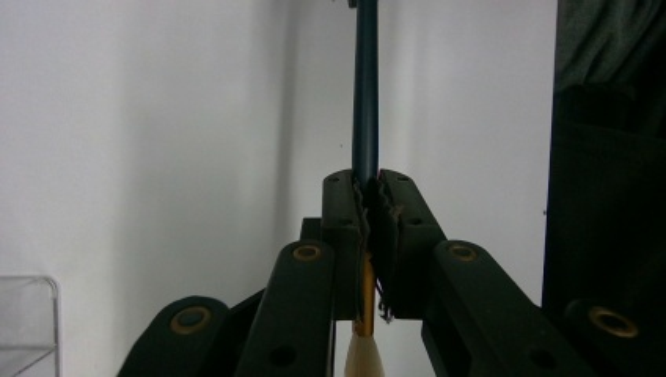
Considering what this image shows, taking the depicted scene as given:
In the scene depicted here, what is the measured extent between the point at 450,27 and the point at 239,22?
0.124 m

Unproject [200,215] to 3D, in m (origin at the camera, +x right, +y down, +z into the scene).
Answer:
(-0.079, 0.016, 0.202)

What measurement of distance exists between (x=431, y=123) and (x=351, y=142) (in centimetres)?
4.9

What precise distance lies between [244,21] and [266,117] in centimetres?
5.7

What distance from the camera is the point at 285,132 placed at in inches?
7.93

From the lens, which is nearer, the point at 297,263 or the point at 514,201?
the point at 297,263

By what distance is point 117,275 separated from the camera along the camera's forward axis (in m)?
0.203

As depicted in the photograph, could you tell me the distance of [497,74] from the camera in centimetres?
20.4

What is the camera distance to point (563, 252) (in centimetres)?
22.3

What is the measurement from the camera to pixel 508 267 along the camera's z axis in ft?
0.689

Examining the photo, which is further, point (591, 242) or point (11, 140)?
point (591, 242)

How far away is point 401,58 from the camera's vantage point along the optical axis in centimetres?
20.2

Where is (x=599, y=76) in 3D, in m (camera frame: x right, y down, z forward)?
(0.183, -0.078, 0.233)

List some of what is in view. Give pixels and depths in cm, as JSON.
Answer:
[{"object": "pencil", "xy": [365, 118], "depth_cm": 9.9}]

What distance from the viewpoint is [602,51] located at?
0.232 m

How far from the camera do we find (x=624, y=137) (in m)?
0.214

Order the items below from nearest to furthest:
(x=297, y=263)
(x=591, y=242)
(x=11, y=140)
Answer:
(x=297, y=263), (x=11, y=140), (x=591, y=242)

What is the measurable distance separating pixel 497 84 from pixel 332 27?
104 millimetres
